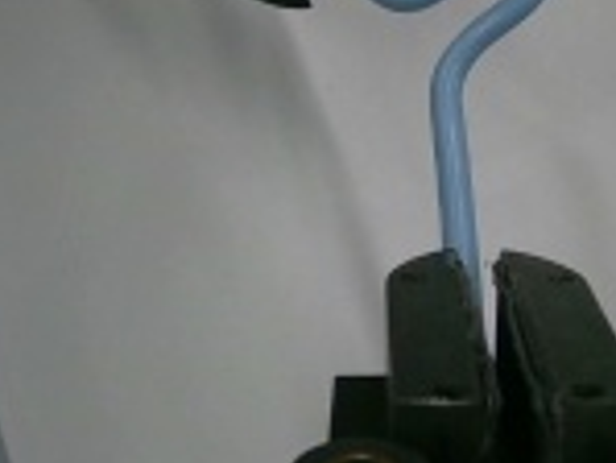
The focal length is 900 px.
Measured from the camera, the point at x=502, y=72 is 16.9cm away.
The distance of the point at x=312, y=369 from the point at x=2, y=121 is about 7.7cm.
The distance from the camera to the point at x=312, y=369 is 15.0cm.
From the look of it, the point at x=357, y=68 is 17.3cm from the camera.
The distance between the lens and the point at x=382, y=336 is 15.1cm.
The point at x=473, y=105 is at a depth of 16.7cm.
The camera is separated from the point at x=2, y=121 by 17.6cm.
